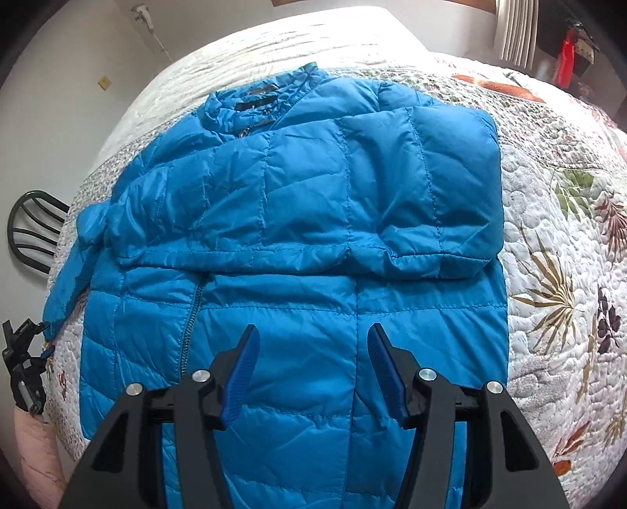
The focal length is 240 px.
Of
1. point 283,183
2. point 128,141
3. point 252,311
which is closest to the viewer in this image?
point 252,311

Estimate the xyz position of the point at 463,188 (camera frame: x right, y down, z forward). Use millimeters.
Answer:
(102, -53, 134)

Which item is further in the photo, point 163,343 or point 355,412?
point 163,343

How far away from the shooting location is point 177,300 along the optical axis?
0.583ft

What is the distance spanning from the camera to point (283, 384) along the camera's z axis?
13.2cm

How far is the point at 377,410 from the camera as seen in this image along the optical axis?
11.6cm

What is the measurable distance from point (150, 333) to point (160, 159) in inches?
9.35

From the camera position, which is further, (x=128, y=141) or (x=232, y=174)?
(x=128, y=141)

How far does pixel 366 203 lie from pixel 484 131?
0.403 ft

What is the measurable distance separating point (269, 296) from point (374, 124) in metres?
0.164

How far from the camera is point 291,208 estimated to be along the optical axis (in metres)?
0.174

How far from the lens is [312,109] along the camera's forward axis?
8.54 inches

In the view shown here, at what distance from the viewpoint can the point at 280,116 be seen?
0.232 metres

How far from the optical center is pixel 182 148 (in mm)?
255

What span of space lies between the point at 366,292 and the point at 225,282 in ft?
0.330

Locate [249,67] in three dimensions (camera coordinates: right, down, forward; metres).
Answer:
(-0.131, -0.405, 0.353)

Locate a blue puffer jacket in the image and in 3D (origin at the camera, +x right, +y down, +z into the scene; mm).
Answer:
[313, 195], at (0, -52, 174)

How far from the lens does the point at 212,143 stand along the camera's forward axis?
9.64 inches

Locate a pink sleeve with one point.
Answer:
(31,450)
